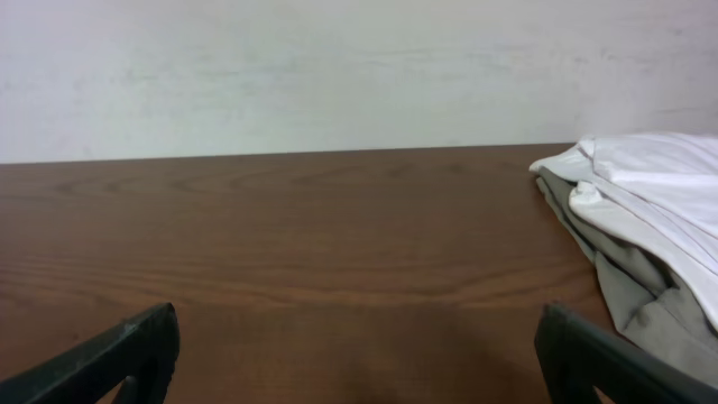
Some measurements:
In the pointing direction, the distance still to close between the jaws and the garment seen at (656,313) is 13 cm.
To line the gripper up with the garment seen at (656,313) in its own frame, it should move 21 cm to the right and 11 cm down.
